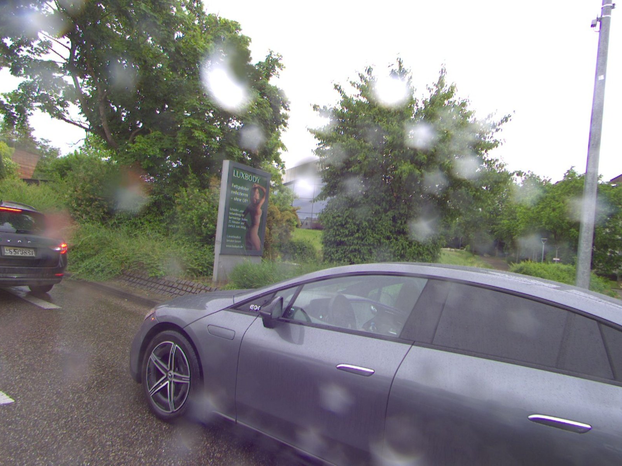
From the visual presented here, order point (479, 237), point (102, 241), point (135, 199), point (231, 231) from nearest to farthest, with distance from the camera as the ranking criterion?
point (231, 231) < point (102, 241) < point (135, 199) < point (479, 237)

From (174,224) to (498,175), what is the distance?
27.5 feet

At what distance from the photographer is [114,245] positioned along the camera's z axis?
963 centimetres

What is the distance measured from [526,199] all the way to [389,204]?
4809 centimetres

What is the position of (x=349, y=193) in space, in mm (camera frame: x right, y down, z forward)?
(792, -773, 7818)

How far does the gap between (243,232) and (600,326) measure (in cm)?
752

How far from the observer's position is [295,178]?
200 feet

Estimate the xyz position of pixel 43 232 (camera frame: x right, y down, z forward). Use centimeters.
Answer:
(-409, 0, 601)

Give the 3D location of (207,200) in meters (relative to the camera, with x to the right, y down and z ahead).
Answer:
(-2.72, -0.84, 10.24)

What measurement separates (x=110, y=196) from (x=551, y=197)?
40.8 m

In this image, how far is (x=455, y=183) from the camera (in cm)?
728

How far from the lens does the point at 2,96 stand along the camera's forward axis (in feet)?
46.3

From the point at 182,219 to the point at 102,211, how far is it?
3.36m

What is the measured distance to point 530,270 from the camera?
26752 mm

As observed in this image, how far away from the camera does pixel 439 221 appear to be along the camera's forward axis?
8.16m

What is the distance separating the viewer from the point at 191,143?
10096mm

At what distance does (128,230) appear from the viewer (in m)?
10.6

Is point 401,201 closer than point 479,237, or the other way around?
point 401,201

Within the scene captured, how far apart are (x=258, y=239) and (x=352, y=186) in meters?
2.73

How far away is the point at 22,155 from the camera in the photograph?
174 ft

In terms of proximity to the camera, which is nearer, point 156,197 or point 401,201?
point 401,201

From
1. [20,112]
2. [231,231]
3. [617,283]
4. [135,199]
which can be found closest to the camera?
[231,231]

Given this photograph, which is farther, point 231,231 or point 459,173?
point 231,231
